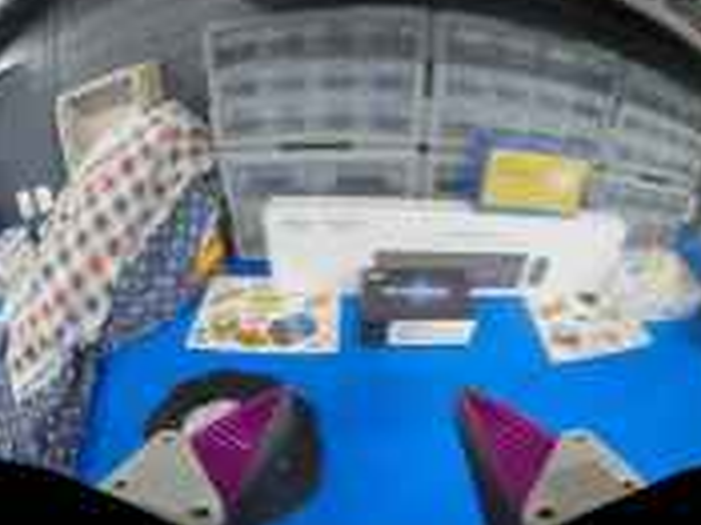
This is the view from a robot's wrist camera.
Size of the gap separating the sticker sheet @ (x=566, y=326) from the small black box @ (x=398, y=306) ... 11.1cm
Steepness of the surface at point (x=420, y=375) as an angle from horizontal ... 0 degrees
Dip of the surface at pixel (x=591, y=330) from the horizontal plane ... 1 degree
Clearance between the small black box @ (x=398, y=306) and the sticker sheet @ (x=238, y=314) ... 3.0cm
